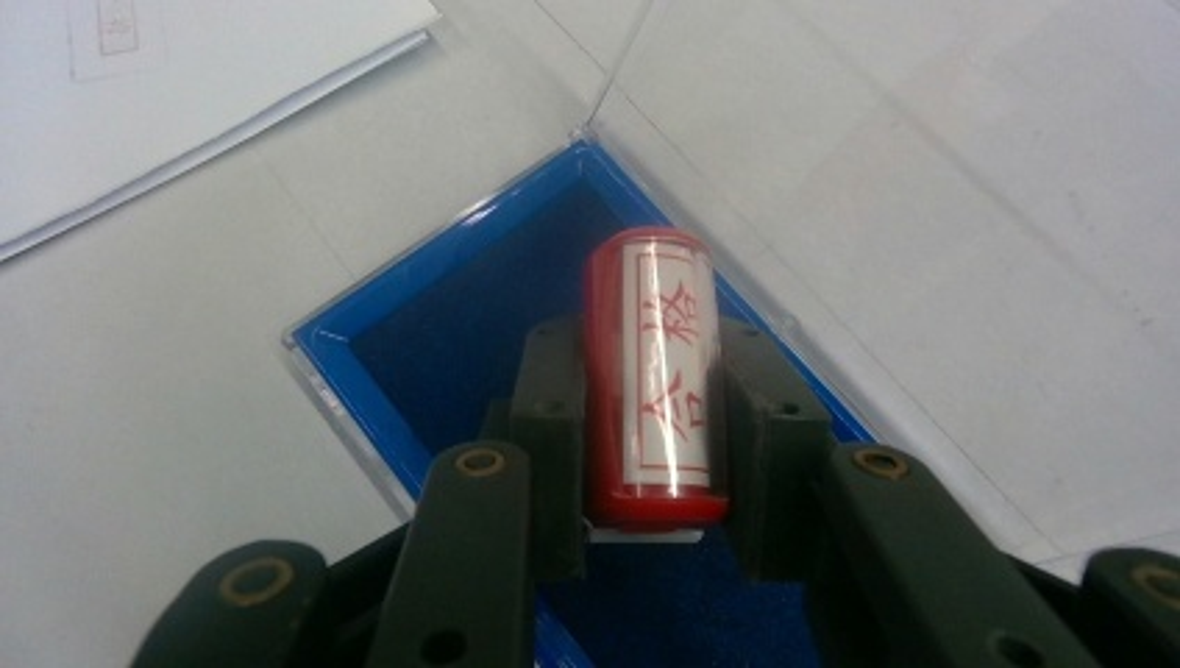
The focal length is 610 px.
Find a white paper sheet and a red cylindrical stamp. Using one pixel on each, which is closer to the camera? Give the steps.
White paper sheet: pixel (146, 82), depth ≈ 15.6 cm
Red cylindrical stamp: pixel (652, 340), depth ≈ 9.1 cm
Compare the depths: 9.1 < 15.6
Answer: red cylindrical stamp
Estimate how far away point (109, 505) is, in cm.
12.7
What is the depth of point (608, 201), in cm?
14.4
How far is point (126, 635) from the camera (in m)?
0.121
